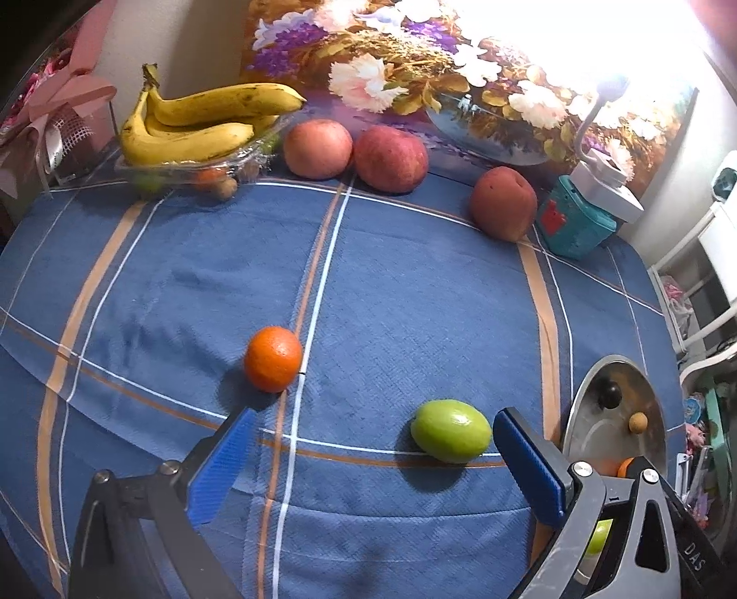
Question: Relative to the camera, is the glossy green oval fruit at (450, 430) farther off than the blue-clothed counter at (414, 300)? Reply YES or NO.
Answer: NO

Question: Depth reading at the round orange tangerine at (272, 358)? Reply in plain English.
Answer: 0.146 m.

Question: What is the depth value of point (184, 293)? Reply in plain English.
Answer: The camera is 0.184 m from point (184, 293).

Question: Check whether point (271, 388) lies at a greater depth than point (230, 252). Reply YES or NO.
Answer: NO

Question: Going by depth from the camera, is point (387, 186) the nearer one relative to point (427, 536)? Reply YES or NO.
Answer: NO

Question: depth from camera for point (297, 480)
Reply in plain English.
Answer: Approximately 0.148 m.

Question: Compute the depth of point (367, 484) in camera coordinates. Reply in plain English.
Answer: Somewhere near 0.155 m.

